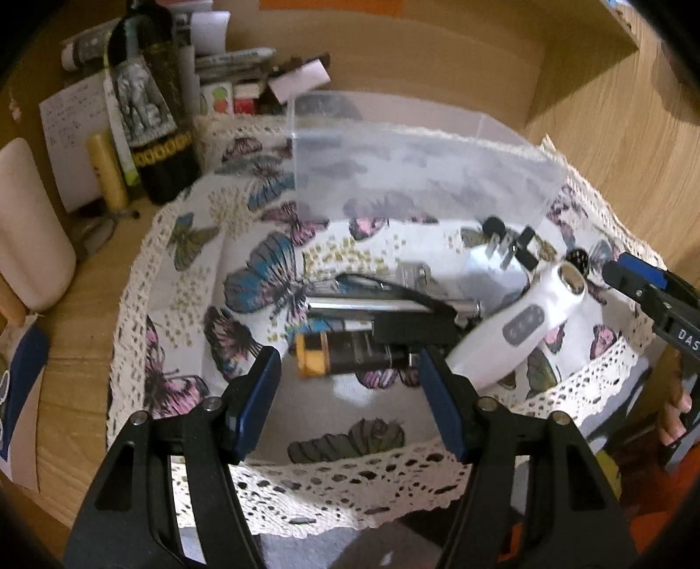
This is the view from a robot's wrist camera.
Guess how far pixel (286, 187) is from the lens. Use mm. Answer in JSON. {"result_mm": 225}
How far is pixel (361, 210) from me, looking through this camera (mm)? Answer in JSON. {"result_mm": 198}
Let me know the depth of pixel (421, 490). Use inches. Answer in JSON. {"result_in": 3.5}
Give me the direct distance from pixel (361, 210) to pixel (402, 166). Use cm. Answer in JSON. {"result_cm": 4.6}
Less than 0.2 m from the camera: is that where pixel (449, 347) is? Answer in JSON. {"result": true}
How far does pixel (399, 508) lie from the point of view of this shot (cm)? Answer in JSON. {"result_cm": 8.4}
